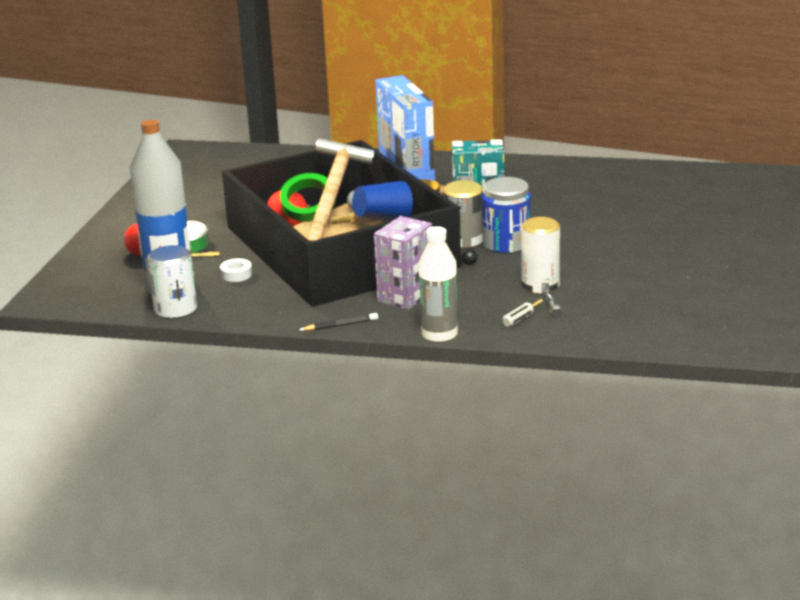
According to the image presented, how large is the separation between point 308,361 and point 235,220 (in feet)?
4.655

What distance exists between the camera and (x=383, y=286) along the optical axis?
2.526m

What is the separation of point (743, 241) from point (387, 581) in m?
1.145

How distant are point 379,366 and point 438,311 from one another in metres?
1.765

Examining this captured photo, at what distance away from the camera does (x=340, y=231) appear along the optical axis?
8.788 ft

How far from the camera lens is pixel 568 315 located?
97.39 inches

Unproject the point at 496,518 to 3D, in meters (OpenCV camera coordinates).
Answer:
(0.230, 0.520, 3.467)

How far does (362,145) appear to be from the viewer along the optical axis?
2.898 metres

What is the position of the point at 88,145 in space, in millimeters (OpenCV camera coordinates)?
(-1244, -617, 5821)

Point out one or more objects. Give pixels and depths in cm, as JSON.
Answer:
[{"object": "can", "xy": [468, 210], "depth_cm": 268.9}, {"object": "jar", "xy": [504, 214], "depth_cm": 265.8}]

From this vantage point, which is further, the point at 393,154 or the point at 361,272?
the point at 393,154

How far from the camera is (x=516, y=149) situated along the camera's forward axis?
18.349 ft

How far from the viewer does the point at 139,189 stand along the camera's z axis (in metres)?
2.517

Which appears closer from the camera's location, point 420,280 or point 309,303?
point 420,280

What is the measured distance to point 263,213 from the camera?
264.6cm

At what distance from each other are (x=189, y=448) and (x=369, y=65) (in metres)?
1.467

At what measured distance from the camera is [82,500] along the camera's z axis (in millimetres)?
3604

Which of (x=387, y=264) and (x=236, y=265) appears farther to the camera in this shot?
(x=236, y=265)
